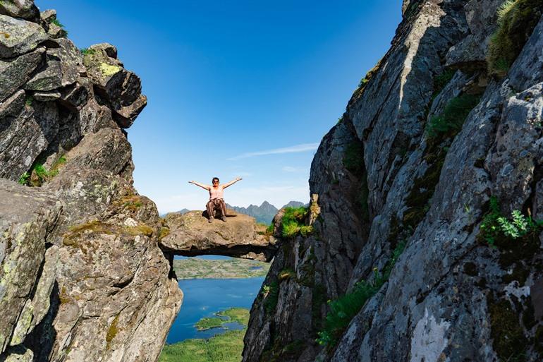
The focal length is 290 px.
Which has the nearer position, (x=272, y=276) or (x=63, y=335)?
(x=63, y=335)

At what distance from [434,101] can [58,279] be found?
18.6 metres

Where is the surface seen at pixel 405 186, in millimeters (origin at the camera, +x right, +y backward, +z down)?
(4435, -9508, 187)

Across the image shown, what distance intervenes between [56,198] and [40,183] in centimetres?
752

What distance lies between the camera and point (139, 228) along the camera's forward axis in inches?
675

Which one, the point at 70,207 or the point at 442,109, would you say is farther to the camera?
the point at 70,207

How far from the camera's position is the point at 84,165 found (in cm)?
1730

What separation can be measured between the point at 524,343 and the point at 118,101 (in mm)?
24636

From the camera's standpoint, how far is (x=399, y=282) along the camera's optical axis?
5.91 metres

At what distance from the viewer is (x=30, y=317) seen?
8.41 m

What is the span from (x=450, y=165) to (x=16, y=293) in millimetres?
11582

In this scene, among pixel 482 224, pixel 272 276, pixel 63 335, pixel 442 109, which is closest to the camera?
pixel 482 224

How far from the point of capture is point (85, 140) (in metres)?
18.5

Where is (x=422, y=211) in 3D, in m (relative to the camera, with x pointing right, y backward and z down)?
(4.23, -8.05, 0.85)

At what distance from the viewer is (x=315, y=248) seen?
52.4 ft

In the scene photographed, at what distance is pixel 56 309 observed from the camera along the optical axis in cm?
1307

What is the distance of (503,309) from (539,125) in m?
2.76

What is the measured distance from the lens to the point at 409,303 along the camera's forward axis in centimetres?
526

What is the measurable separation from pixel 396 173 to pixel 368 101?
6057 millimetres

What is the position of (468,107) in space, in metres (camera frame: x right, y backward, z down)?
(5.83, -8.48, -2.17)

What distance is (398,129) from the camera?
12.0 m

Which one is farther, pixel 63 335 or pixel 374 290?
pixel 63 335

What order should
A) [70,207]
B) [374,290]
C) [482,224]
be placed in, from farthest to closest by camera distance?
1. [70,207]
2. [374,290]
3. [482,224]
